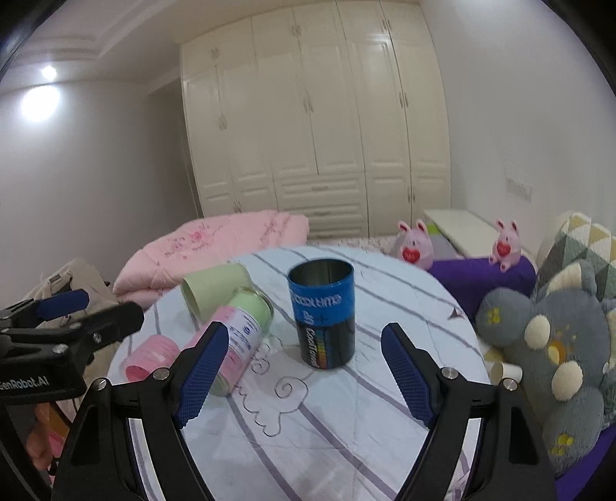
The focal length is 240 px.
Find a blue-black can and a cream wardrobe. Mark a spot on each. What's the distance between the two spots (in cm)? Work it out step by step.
Blue-black can: pixel (323, 341), depth ≈ 22.4 cm
Cream wardrobe: pixel (315, 110), depth ≈ 165.7 cm
Difference in the image plane ≈ 134.5 cm
Depth difference = 165.7 - 22.4 = 143.3 cm
Total distance = sqrt(difference in the image plane^2 + depth difference^2) = sqrt(134.5^2 + 143.3^2) = 196.5 cm
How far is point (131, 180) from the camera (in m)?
2.24
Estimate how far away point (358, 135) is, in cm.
170.1
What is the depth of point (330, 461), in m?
0.15
